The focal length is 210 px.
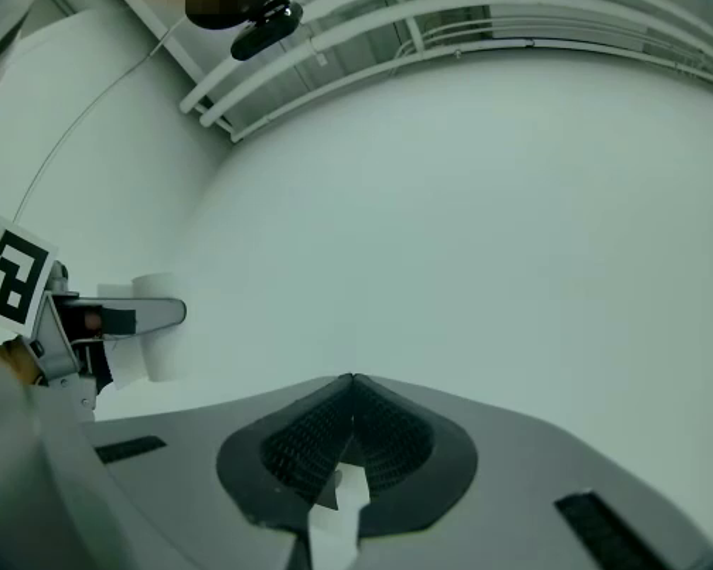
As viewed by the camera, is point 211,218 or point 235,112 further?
point 235,112

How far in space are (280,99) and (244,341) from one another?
1678 mm

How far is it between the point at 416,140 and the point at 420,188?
0.752 feet

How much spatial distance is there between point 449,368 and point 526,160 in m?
0.51

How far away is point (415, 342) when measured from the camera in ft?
1.09

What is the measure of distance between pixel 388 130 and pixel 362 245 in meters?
0.49

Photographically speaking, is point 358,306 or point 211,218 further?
point 211,218

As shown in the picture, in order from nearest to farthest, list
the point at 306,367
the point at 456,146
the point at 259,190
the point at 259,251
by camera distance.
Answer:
1. the point at 306,367
2. the point at 456,146
3. the point at 259,251
4. the point at 259,190

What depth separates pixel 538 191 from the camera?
13.59 inches

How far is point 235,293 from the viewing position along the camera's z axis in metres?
0.57

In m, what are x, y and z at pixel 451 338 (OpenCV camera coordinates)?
(0.148, 0.085, 0.313)

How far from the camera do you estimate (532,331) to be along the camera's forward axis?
0.27 m

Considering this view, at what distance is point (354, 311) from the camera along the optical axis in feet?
1.32

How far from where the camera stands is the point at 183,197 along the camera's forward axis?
104.5 cm

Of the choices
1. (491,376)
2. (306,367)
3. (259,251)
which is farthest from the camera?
(259,251)

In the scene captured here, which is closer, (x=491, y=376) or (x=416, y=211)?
(x=491, y=376)

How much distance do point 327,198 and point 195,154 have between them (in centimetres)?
127.8

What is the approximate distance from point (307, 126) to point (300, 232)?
2.497ft

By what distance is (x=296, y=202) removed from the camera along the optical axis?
63.9 cm

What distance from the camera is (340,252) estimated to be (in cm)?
47.8

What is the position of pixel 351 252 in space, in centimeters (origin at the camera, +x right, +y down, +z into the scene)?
(-1.1, -7.2, 46.5)

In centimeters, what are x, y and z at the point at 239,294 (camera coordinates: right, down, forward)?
(-33.0, 3.0, 56.1)

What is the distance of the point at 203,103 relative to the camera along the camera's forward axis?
983 mm
